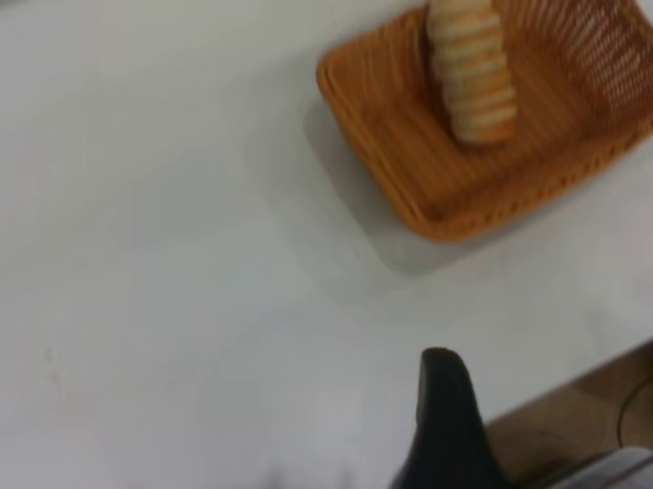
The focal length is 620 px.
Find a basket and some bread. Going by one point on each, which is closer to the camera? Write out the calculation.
Basket: at (579, 53), depth ≈ 60.1 cm
Bread: at (463, 28), depth ≈ 51.6 cm
Comparison: 51.6 < 60.1
Closer: bread
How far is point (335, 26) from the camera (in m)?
0.64
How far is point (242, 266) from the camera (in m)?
0.55
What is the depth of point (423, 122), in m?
0.60
